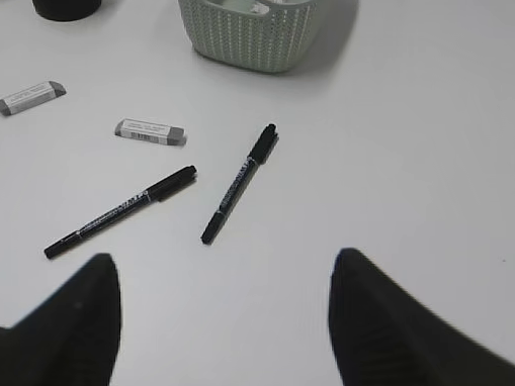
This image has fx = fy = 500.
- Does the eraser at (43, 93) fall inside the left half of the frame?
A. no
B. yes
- B
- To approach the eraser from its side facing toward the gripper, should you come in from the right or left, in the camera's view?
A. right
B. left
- A
